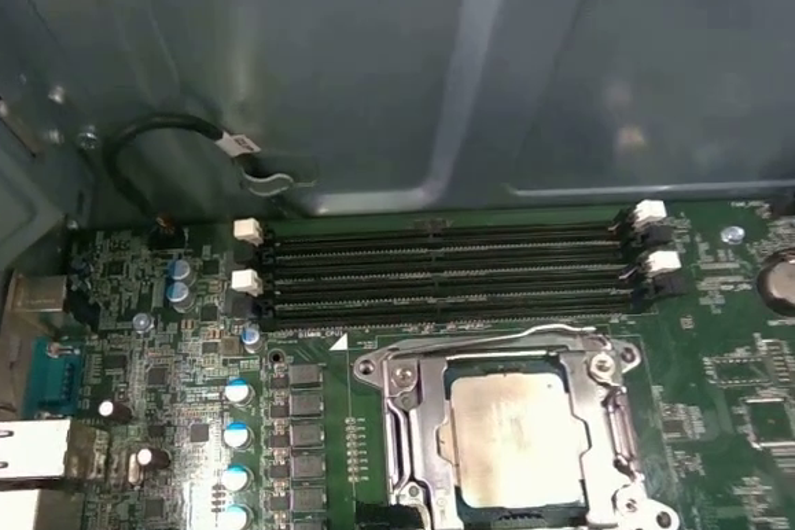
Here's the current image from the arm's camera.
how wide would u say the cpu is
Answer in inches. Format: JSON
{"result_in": 2.0}
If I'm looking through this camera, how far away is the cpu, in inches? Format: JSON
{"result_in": 7.1}
